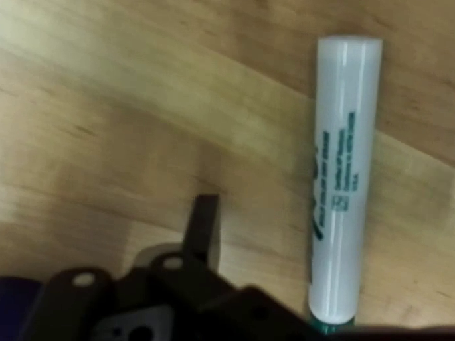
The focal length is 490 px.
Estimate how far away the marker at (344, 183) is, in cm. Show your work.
Physical span ~ 1.7 cm
Edge pixels: (313, 181), (368, 185)
Apparent span = sqrt((368 - 313)**2 + (185 - 181)**2) = 55 px
Distance = focal length * physical span / apparent span = 490 * 1.7 / 55 = 15.1 cm
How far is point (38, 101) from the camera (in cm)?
15.0
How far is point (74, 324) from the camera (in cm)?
9.2
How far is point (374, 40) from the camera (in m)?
0.137
